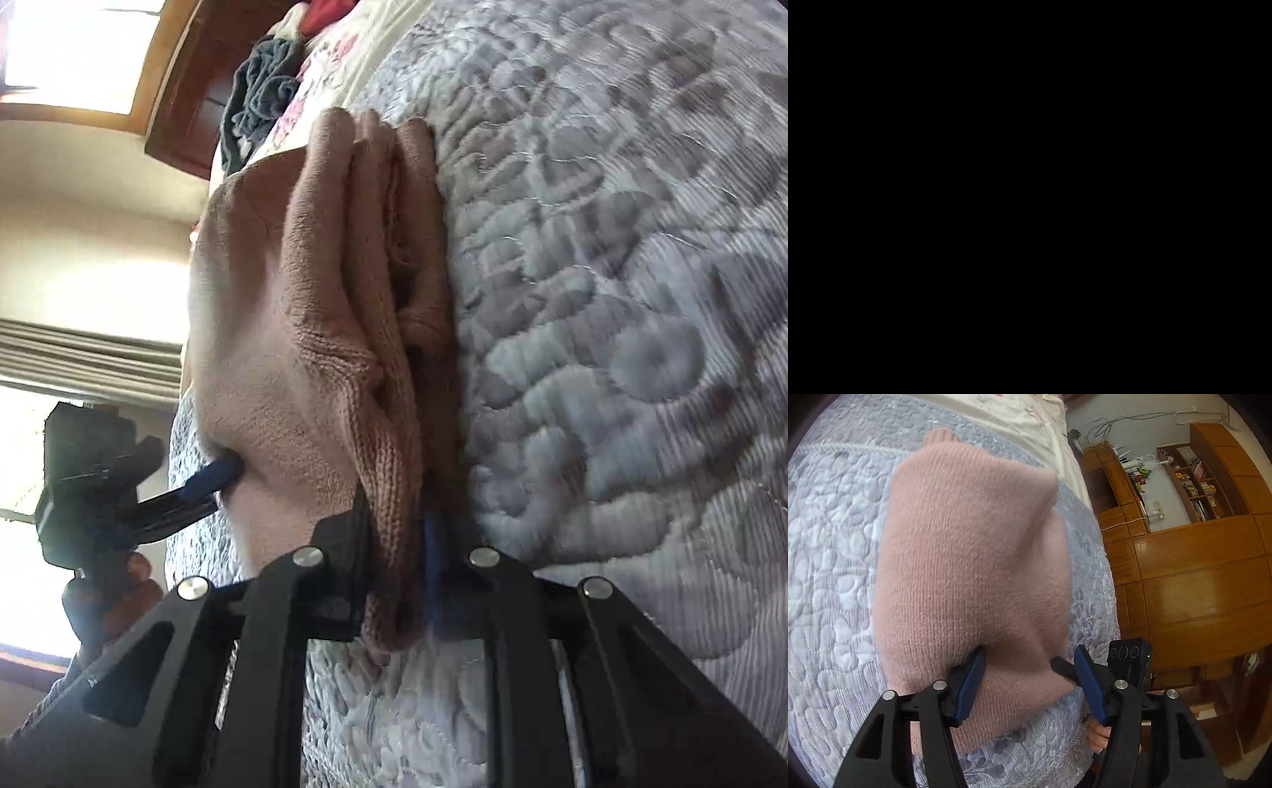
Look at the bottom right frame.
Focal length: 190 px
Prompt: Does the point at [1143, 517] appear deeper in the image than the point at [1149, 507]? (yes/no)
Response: no

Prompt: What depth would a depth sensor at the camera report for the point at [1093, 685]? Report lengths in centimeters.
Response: 8.1 cm

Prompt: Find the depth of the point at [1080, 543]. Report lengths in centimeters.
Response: 43.5 cm

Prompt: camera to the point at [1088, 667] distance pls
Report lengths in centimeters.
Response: 9.5 cm

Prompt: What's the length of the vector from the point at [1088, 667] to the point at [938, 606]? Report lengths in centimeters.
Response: 9.1 cm

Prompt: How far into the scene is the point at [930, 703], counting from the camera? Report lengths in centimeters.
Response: 6.0 cm

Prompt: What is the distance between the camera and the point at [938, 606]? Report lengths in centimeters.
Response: 9.6 cm

